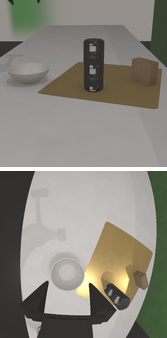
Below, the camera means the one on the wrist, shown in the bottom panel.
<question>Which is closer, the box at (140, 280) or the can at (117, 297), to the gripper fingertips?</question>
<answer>the can</answer>
